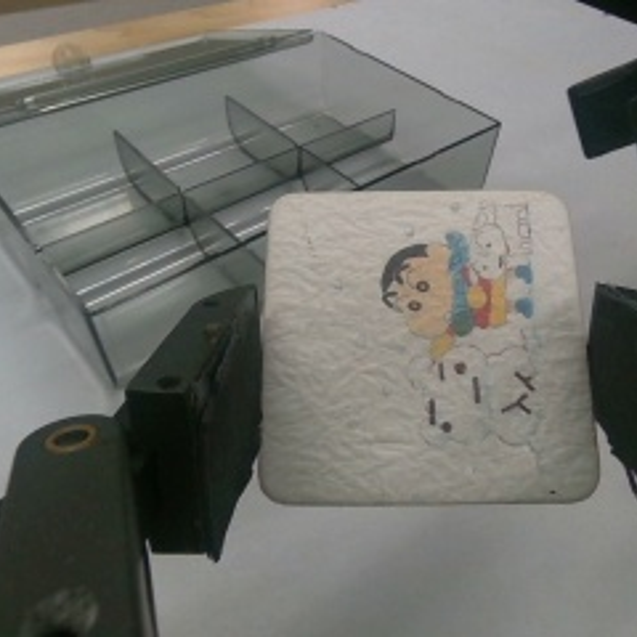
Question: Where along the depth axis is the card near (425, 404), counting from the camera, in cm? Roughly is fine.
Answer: 9

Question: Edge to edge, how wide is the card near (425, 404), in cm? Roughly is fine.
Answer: 5

